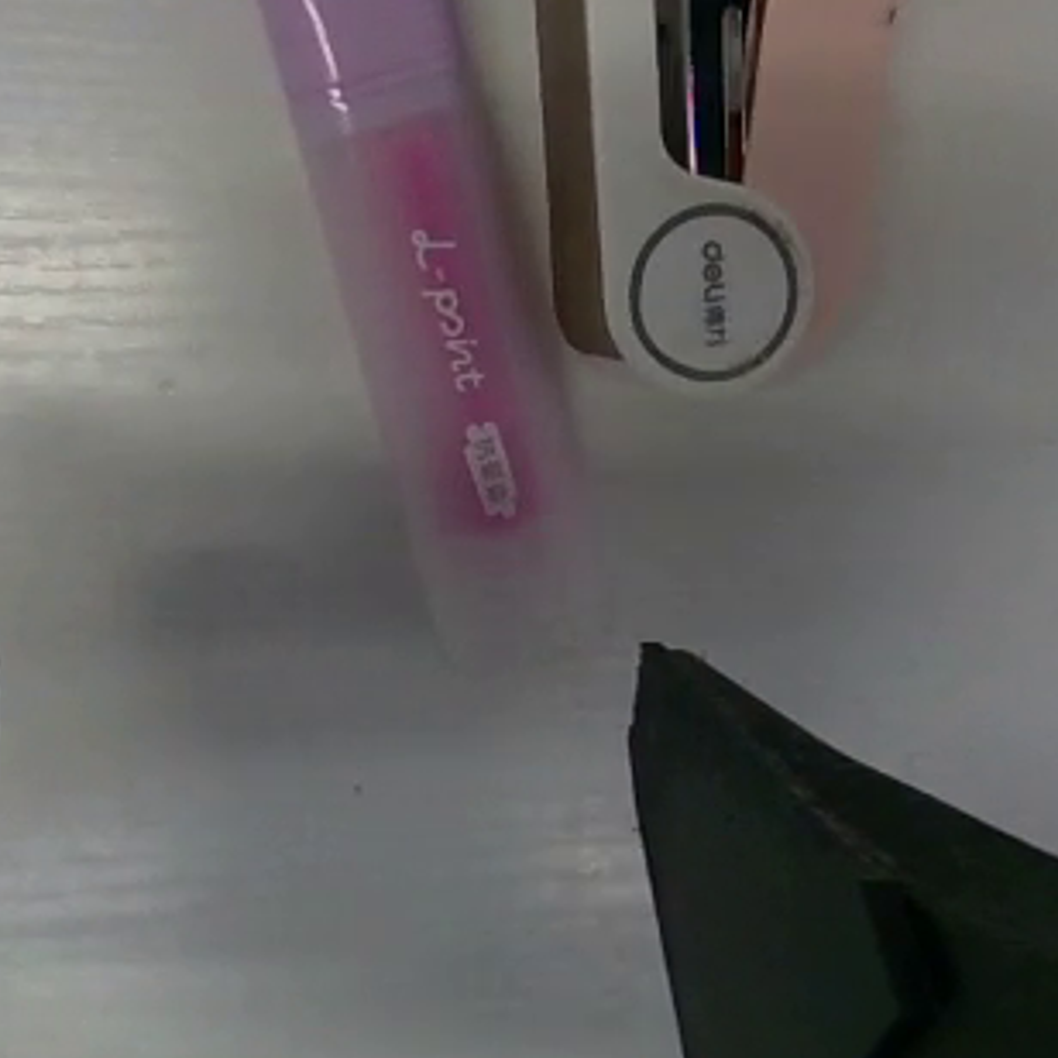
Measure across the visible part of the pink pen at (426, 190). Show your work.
True span ~ 2.2 cm
Opposite edges: (323, 217), (492, 173)
Apparent span = sqrt((492 - 323)**2 + (217 - 173)**2) = 175 px
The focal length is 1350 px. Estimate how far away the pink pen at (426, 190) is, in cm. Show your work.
Distance from the camera = focal length * true span / apparent span = 1350 * 2.2 / 175 = 17.0 cm
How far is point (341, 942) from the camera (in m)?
0.198
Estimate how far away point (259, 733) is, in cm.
19.2
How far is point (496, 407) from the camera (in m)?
0.174
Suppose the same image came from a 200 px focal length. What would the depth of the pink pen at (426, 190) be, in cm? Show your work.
Distance from the camera = focal length * true span / apparent span = 200 * 2.2 / 175 = 2.5 cm
